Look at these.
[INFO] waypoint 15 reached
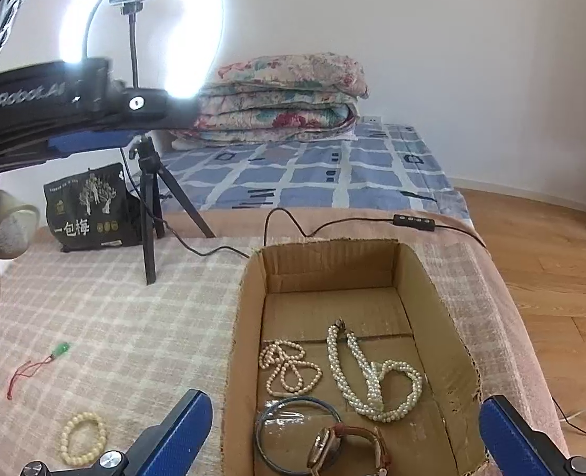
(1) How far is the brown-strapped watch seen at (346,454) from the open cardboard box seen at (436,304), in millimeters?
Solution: 148 mm
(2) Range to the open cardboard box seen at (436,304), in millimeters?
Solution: 258 mm
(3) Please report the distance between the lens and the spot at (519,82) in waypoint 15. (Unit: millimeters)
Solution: 1171 mm
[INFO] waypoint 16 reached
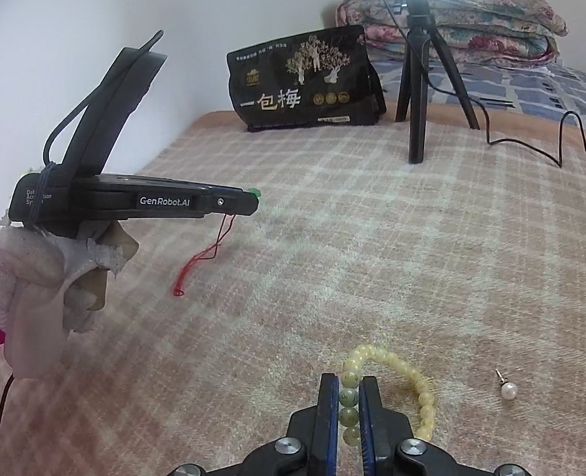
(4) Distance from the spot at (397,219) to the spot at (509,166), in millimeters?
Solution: 155 mm
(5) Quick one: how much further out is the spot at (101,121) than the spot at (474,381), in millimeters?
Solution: 20 mm
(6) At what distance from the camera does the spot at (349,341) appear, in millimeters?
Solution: 174 mm
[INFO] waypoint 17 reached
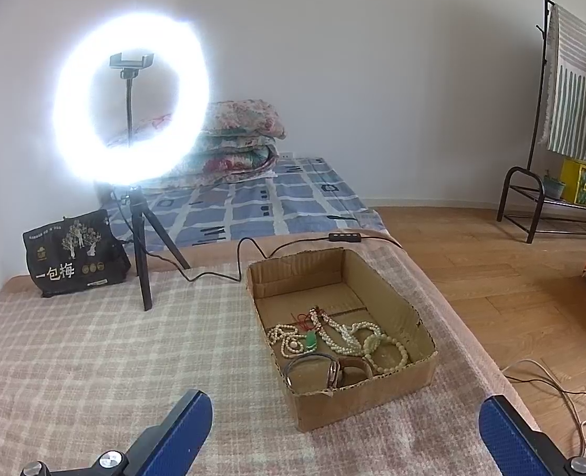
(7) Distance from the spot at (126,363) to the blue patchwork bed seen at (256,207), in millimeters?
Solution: 656 mm
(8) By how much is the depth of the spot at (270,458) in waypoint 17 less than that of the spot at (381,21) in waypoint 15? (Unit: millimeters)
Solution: 968 mm
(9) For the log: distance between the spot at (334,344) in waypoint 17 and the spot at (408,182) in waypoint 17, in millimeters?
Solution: 1648 mm
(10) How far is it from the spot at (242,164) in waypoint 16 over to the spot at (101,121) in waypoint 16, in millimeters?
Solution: 271 mm
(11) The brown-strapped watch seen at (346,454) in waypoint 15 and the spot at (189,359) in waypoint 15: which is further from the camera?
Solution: the spot at (189,359) in waypoint 15
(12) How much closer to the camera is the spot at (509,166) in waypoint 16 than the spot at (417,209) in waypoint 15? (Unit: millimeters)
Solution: 307 mm
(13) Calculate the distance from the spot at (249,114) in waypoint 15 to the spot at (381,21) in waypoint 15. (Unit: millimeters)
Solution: 788 mm
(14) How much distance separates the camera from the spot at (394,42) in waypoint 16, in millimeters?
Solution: 903 mm
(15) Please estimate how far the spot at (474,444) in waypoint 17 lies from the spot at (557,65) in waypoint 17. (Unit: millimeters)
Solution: 1945 mm
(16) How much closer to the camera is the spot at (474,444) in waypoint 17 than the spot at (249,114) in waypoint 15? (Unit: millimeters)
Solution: 862 mm
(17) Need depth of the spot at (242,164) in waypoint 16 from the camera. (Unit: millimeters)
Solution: 418 mm
